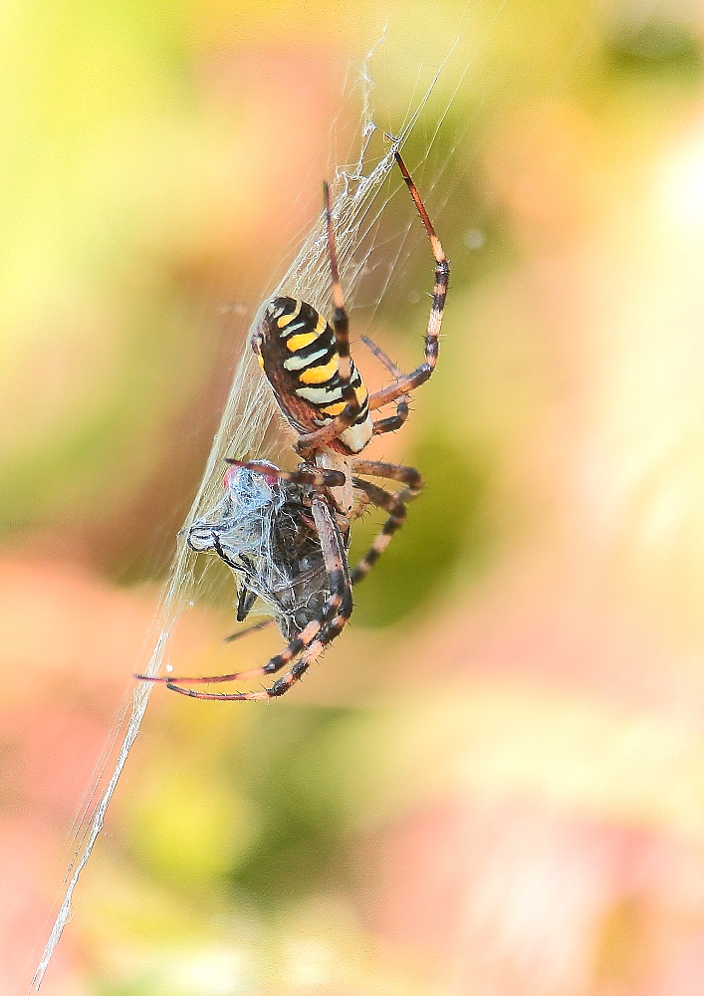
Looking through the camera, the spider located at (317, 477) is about 74 millimetres away.
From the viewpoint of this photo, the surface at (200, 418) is 78 millimetres away.
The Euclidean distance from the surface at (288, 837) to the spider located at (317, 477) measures 30 millimetres.
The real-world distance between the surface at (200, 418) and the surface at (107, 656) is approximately 18 millimetres.
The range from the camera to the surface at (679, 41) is 90 millimetres.
